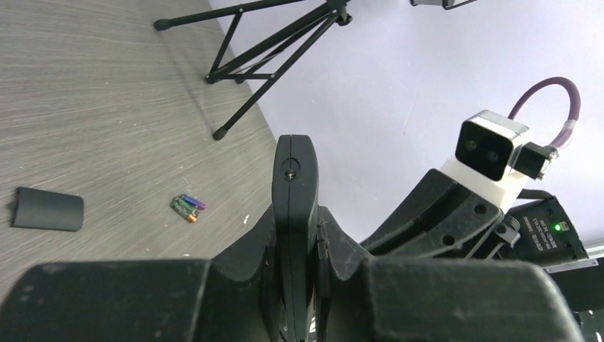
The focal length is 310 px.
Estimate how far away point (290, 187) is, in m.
0.092
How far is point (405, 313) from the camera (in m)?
0.030
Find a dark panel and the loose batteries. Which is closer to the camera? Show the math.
Dark panel: pixel (48, 210), depth ≈ 29.9 cm
Loose batteries: pixel (188, 206), depth ≈ 45.9 cm
Comparison: 29.9 < 45.9
Answer: dark panel
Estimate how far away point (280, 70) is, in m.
0.547
